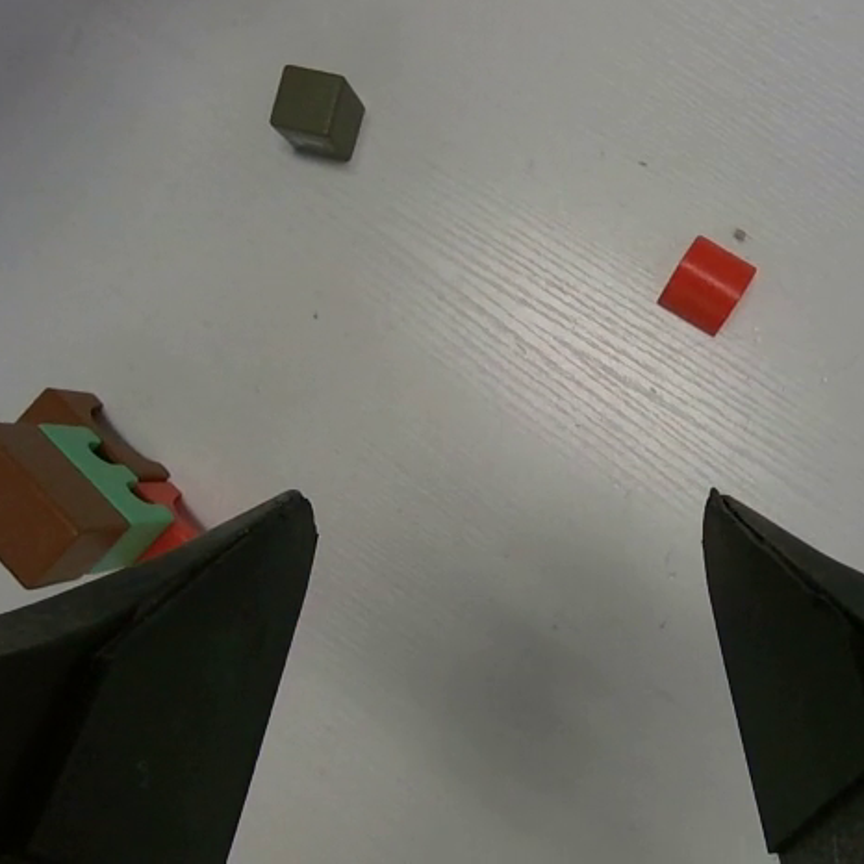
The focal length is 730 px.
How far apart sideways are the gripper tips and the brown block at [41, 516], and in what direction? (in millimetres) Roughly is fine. 174 to the left
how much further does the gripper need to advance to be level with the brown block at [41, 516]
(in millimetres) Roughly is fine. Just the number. 57
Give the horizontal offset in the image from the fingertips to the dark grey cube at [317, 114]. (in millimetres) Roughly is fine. 94 to the left
